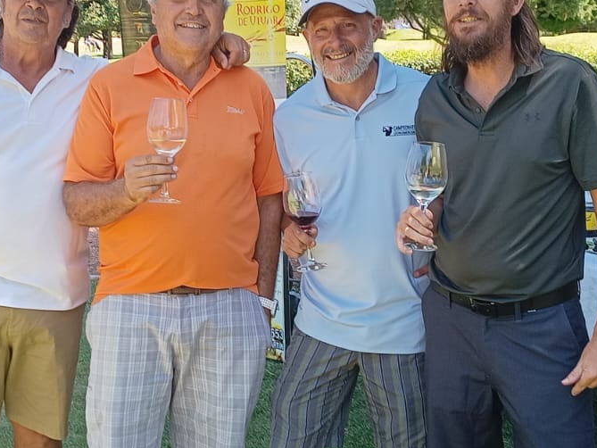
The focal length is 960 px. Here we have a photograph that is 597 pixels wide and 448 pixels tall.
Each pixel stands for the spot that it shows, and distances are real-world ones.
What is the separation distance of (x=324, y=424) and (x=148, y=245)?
86 cm

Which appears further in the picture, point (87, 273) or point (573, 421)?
point (87, 273)

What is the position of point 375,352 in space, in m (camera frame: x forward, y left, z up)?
(3.05, -0.24, -0.41)

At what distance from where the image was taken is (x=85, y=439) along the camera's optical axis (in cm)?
472

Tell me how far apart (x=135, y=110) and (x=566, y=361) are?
146 centimetres

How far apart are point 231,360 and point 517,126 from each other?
3.70ft

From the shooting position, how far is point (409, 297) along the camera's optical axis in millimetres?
3056

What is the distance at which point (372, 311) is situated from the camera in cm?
305

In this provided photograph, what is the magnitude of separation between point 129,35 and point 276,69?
0.96 m

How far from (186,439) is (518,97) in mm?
1488

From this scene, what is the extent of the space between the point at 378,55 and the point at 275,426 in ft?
4.20

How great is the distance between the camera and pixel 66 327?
3.23 m

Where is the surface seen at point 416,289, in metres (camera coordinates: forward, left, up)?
(3.07, -0.37, -0.21)

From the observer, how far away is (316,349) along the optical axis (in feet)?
10.3

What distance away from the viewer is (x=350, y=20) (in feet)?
10.3

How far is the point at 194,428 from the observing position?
308 cm

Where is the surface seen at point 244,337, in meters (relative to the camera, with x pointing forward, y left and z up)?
(3.03, 0.17, -0.36)

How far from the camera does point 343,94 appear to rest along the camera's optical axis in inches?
124

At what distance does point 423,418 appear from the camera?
10.2 ft
